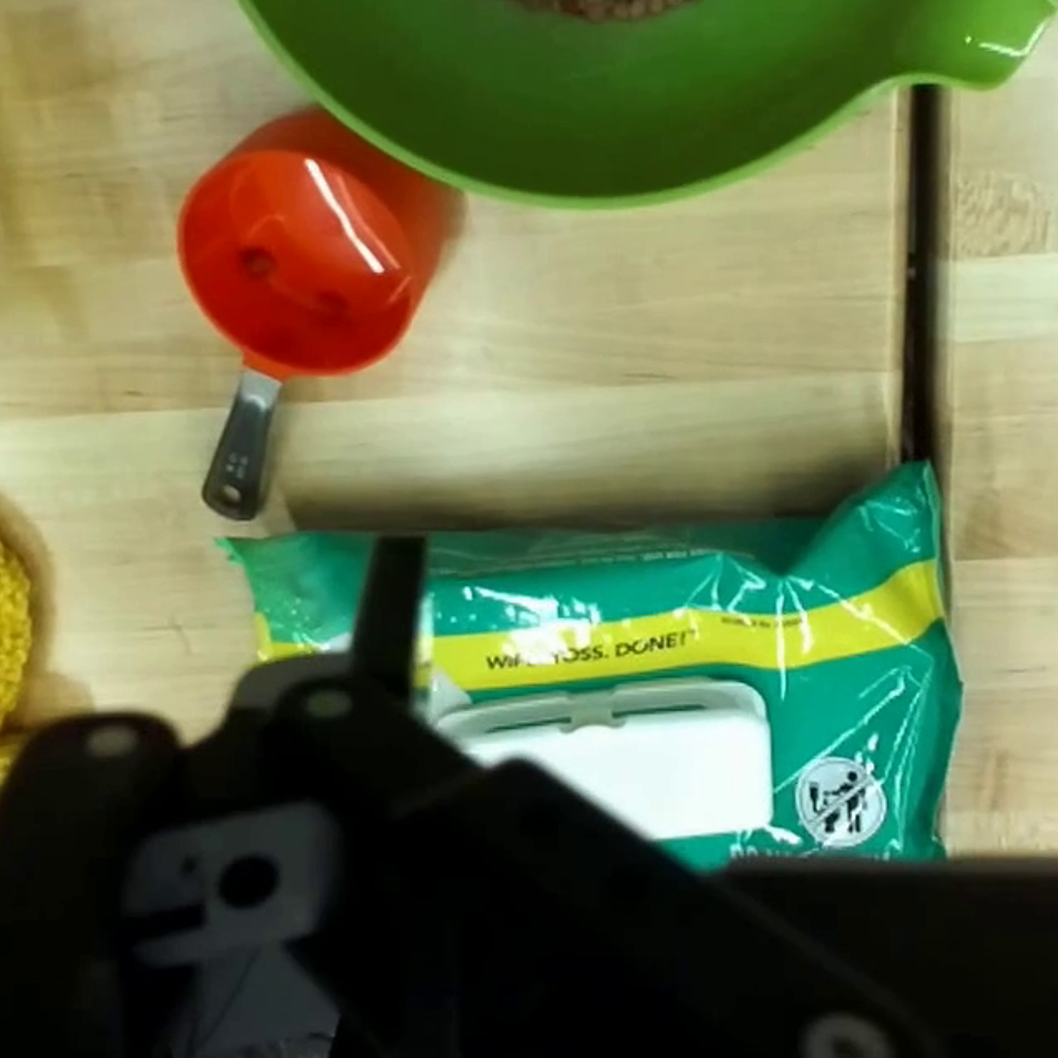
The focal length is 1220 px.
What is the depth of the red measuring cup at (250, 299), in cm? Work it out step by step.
Actual span ≈ 6.3 cm
Edge pixels: (179, 256), (362, 368)
Apparent span = √((362 - 179)² + (368 - 256)²) = 215 px
Distance from the camera = focal length × actual span / apparent span = 1220 × 6.3 / 215 = 35.7 cm
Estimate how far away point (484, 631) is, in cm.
38.3
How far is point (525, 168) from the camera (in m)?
0.31
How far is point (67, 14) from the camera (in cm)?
37.1
